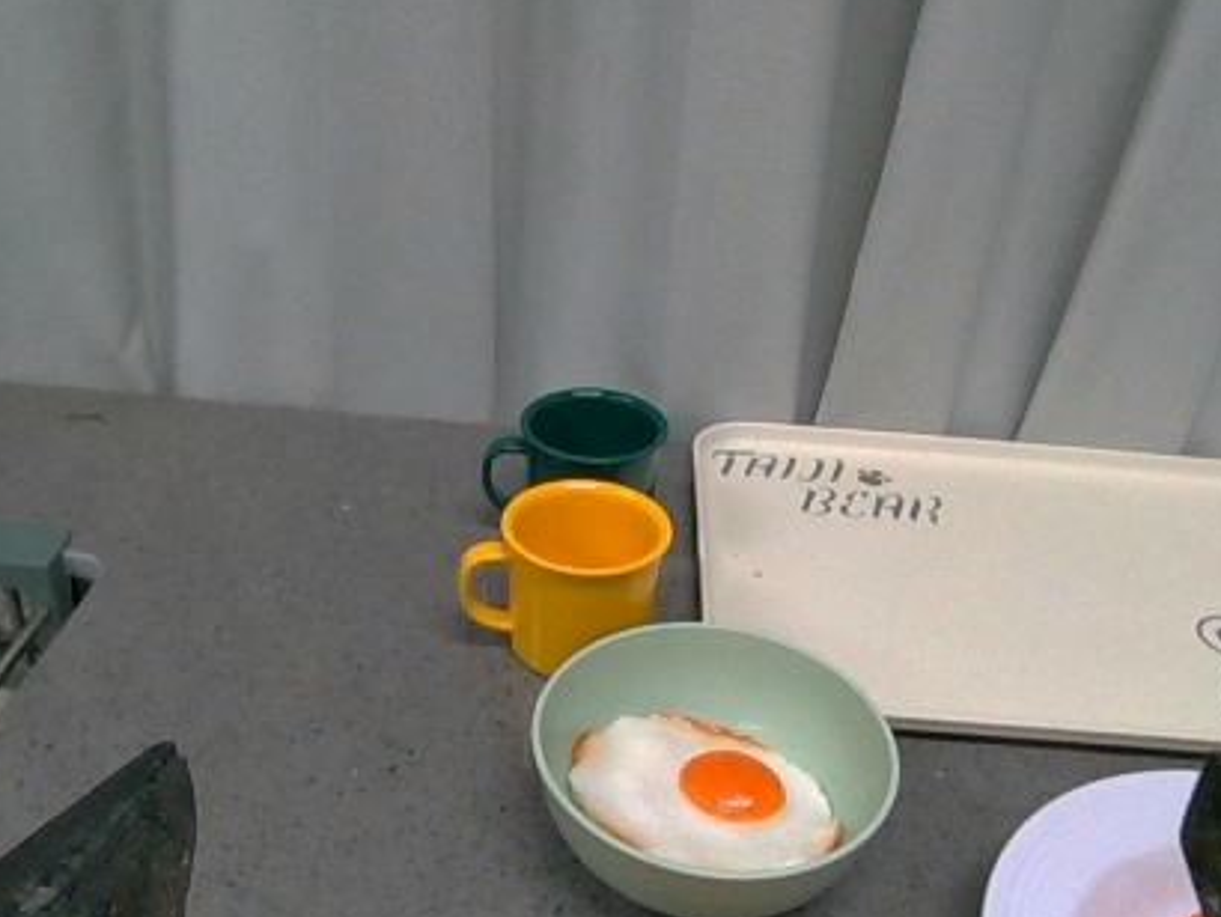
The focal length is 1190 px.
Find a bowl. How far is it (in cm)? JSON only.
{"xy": [746, 680], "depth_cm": 49.2}
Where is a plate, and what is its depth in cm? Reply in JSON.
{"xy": [1091, 888], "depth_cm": 42.8}
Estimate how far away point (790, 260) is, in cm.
67.4
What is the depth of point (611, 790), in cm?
45.2
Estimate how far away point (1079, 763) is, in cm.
52.6
